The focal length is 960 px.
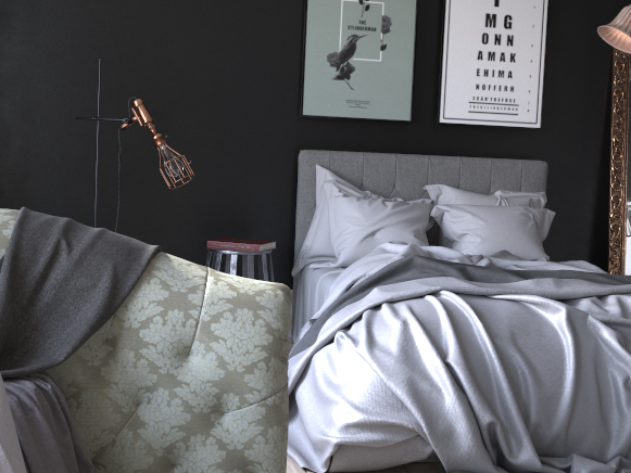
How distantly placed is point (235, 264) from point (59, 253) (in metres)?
3.41

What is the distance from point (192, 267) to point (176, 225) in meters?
3.92

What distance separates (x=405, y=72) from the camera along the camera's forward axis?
662 centimetres

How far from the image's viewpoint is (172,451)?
2452mm

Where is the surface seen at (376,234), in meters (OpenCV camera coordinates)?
(0.38, -0.01, 5.97)

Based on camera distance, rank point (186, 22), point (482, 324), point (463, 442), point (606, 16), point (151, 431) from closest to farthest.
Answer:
point (151, 431) → point (463, 442) → point (482, 324) → point (186, 22) → point (606, 16)

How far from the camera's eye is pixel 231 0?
6411 millimetres

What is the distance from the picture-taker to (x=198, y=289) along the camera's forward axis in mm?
2544

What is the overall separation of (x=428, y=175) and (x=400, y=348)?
2.78 metres

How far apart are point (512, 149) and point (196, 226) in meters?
2.31

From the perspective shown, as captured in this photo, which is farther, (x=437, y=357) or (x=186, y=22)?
(x=186, y=22)

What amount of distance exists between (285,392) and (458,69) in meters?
4.57

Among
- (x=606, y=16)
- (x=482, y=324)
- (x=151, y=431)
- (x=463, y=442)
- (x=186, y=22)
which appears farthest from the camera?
(x=606, y=16)

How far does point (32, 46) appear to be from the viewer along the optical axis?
6.22 meters

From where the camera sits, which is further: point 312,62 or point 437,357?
point 312,62

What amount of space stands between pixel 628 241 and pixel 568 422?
3.29 meters

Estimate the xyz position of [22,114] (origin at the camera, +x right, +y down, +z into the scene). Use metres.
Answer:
(-1.88, -0.79, 6.25)

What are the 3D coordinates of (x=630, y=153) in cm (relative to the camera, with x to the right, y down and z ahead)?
(230, -61, 693)

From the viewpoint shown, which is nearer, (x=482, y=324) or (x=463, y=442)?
(x=463, y=442)

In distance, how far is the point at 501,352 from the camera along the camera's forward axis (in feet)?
13.3

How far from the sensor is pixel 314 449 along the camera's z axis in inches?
161

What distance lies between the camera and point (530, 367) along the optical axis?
4027 mm

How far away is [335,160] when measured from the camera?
6.48m
